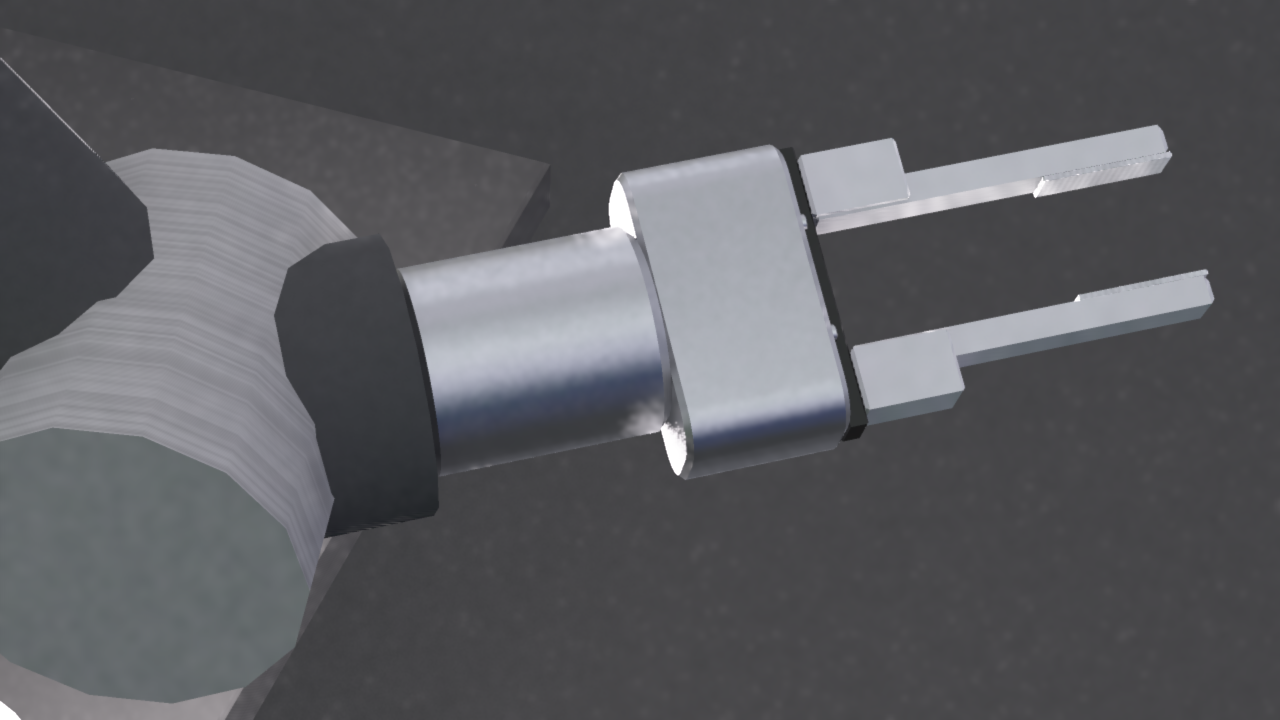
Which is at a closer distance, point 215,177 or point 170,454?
point 170,454

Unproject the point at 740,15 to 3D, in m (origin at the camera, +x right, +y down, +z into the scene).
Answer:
(0.094, -0.322, 3.203)

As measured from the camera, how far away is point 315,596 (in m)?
1.432

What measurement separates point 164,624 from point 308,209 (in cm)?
12.5

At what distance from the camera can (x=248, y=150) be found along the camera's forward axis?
1.613 m

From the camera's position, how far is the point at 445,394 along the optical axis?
37.19 inches

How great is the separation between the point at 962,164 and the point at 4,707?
49.7 cm

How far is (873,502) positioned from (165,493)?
1872 millimetres

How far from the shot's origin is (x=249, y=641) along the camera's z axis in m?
0.931

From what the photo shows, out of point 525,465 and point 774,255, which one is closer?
point 774,255

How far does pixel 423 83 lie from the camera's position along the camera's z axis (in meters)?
3.115

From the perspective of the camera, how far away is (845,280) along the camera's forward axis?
2.934m

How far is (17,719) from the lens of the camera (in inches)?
51.61

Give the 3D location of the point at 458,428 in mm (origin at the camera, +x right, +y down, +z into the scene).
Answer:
(-50, 19, 950)

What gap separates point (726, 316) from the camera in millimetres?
966

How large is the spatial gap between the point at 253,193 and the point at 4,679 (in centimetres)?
46.7

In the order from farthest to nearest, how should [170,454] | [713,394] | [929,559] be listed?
[929,559] > [713,394] > [170,454]

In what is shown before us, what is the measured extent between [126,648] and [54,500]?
57 millimetres

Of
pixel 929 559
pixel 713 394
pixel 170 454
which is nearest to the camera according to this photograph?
pixel 170 454

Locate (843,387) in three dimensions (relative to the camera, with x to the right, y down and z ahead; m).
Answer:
(0.057, 0.008, 0.964)

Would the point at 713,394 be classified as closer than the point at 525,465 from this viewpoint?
Yes

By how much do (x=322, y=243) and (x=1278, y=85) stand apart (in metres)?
2.296

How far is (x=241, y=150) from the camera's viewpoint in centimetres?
161.3
